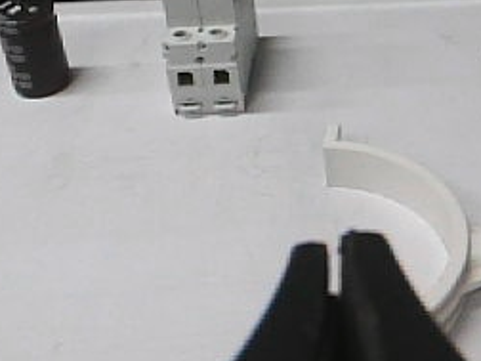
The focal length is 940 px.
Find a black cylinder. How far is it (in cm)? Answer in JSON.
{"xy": [25, 20], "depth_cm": 46.8}
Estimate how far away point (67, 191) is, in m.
0.42
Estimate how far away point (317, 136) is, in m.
0.45
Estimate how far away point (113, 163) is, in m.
0.44
